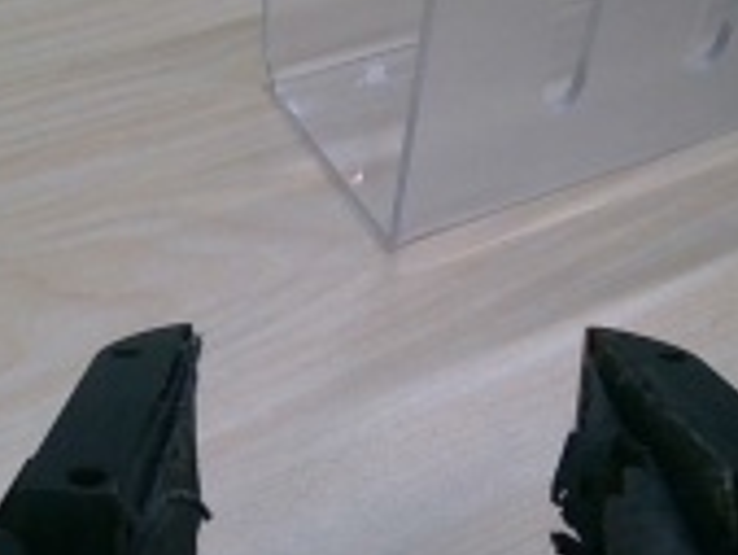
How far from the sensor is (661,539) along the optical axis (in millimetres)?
83

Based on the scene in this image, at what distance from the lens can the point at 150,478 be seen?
0.08m

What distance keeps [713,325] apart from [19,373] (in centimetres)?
14.4

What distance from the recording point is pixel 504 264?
0.21 m

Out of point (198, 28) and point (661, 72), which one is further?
point (198, 28)

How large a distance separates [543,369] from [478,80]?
58mm

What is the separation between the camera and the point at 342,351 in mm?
192

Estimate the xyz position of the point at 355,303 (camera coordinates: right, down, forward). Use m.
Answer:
(-0.003, 0.006, 0.200)

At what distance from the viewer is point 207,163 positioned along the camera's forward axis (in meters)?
0.23

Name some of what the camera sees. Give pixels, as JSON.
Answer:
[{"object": "clear acrylic rack", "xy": [609, 32]}]

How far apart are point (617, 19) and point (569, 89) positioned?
17 mm

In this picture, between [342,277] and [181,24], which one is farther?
[181,24]

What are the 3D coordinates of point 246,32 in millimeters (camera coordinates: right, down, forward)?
(-34, -66, 261)

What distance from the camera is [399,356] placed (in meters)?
0.19

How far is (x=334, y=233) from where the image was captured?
21.3 cm

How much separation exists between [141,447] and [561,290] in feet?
0.47

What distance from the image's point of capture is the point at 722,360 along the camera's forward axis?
7.85 inches

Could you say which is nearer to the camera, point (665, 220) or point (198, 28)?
point (665, 220)
